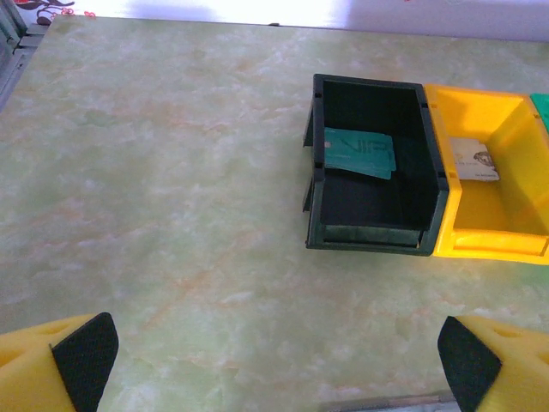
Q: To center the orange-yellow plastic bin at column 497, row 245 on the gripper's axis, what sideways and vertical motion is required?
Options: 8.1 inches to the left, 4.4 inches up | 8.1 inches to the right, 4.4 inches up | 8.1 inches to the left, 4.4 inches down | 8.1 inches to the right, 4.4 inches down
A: 8.1 inches to the right, 4.4 inches down
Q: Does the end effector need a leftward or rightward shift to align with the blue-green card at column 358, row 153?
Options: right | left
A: right
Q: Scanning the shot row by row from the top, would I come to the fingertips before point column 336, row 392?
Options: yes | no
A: yes
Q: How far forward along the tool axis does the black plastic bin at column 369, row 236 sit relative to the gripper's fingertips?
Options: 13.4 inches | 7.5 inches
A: 7.5 inches
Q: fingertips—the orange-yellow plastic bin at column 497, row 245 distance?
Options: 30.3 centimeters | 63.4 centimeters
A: 30.3 centimeters
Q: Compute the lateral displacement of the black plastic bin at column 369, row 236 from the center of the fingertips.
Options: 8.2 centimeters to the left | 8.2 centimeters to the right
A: 8.2 centimeters to the right
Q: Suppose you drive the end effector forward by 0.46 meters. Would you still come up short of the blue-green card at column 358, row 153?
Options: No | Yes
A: No
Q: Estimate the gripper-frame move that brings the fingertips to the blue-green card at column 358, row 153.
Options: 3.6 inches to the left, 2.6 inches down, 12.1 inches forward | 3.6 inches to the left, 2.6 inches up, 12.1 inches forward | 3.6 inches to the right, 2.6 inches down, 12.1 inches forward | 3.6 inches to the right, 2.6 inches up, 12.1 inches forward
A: 3.6 inches to the right, 2.6 inches down, 12.1 inches forward
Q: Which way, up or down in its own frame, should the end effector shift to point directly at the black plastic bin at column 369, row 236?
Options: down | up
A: down
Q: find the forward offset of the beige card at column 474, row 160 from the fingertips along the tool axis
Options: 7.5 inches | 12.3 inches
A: 12.3 inches
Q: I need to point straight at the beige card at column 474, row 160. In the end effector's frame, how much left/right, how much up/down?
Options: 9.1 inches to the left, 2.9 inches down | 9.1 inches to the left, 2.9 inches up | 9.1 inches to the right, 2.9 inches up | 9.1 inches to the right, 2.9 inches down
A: 9.1 inches to the right, 2.9 inches down
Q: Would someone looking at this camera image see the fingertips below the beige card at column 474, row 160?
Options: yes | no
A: yes
